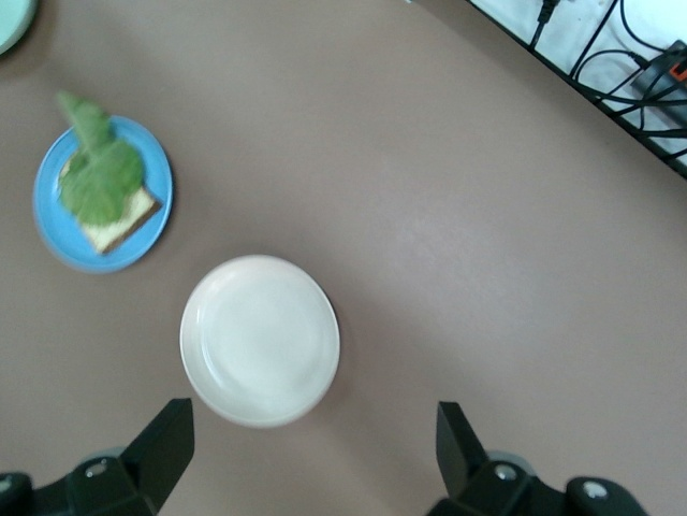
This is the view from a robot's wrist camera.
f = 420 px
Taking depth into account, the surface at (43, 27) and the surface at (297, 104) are 39.5 cm apart.
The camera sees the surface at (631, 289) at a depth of 45.1 cm.
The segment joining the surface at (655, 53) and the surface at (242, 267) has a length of 52.2 cm.
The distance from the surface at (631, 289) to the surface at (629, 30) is 28.6 cm.
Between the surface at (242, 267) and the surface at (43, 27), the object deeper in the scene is the surface at (43, 27).
